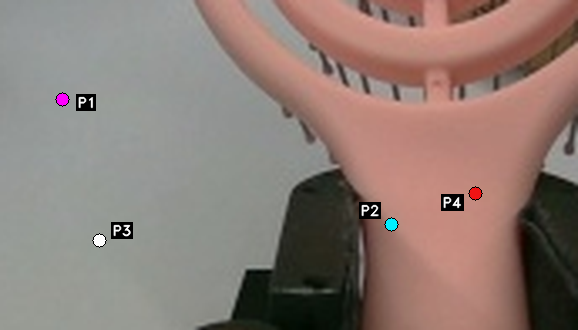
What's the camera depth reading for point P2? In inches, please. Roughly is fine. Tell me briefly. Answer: From the lens, point P2 is about 3 inches away.
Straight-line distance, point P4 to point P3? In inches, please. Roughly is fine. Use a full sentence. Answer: A string stretched from point P4 to point P3 would measure 7 inches.
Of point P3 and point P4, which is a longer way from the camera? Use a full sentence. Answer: Ranking point P3 and point P4 by depth, the farther comes out as point P3.
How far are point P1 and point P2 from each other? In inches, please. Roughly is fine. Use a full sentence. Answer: The distance separating point P1 and point P2 is roughly 9 inches.
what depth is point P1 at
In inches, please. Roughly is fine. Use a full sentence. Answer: The distance from the camera to point P1 is 12 inches.
